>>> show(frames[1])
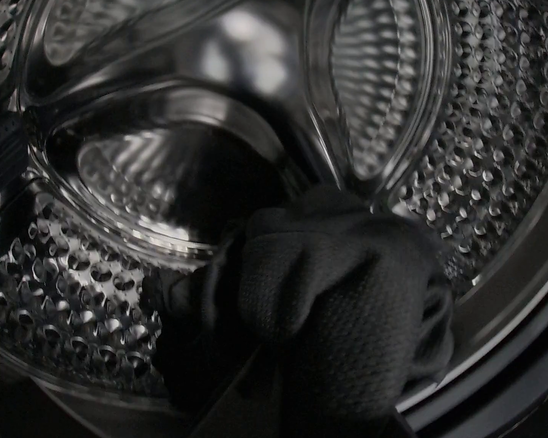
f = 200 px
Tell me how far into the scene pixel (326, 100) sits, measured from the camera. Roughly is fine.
163 mm
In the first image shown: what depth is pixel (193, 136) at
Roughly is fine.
167 mm
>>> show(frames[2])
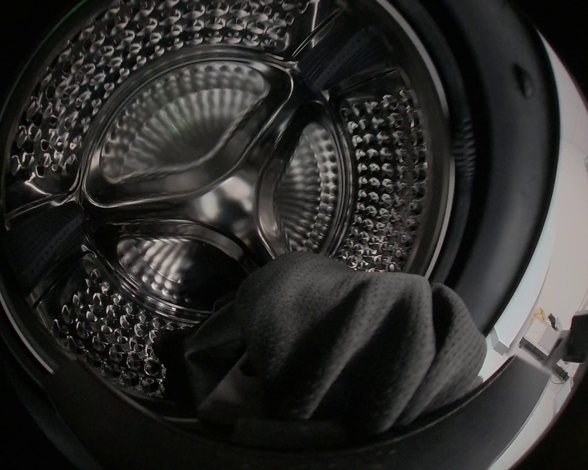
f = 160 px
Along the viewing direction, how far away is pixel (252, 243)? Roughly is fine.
255 mm
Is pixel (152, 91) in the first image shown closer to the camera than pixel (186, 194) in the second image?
yes
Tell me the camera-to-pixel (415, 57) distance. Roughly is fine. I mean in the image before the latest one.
160 mm
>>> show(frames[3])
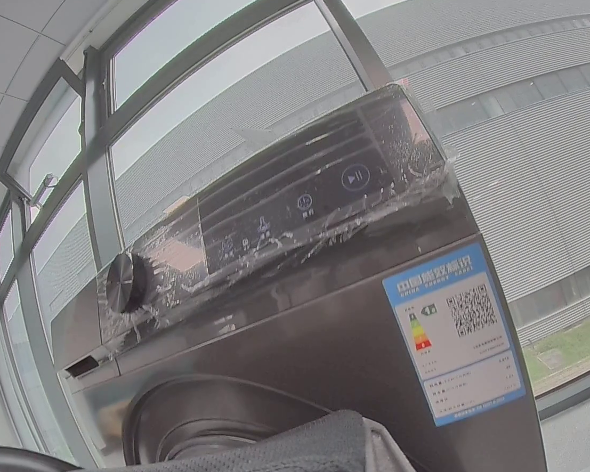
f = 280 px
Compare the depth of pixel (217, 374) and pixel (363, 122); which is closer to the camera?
pixel (363, 122)
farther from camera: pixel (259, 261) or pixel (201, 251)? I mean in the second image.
pixel (259, 261)
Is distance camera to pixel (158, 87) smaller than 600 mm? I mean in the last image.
no
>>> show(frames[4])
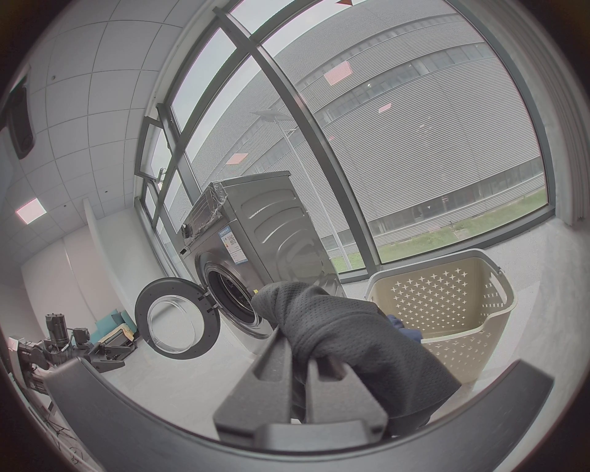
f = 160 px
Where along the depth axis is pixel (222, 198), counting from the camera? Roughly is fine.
396 mm
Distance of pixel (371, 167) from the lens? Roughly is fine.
833 mm
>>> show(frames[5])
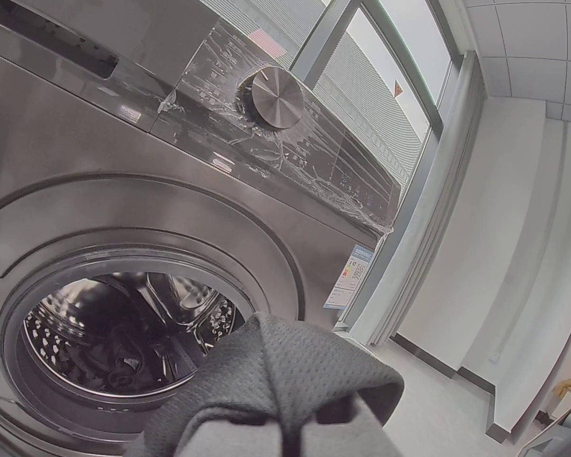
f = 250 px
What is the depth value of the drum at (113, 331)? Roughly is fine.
386 mm
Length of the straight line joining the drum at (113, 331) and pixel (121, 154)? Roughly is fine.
388 mm
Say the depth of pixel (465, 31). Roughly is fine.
1492 mm
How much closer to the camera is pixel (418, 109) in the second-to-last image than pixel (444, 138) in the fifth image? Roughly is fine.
1217 mm
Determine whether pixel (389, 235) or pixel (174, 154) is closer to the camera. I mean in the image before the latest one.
pixel (389, 235)
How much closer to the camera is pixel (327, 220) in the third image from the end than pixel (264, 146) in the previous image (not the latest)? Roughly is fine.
925 mm
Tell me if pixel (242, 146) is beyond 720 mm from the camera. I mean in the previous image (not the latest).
yes
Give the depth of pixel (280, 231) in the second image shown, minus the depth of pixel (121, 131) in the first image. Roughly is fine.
125 mm
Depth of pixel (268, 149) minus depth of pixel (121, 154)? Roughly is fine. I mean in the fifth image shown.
60 mm
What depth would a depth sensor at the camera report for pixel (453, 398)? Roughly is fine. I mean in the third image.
139 mm
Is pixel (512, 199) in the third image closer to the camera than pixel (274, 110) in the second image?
no
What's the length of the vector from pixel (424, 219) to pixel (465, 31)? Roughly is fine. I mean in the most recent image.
1816 mm
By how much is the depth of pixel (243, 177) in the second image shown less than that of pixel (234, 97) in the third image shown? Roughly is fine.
1024 mm
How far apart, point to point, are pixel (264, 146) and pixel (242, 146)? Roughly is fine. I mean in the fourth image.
248 mm
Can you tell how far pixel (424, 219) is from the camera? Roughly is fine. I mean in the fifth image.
1750 mm
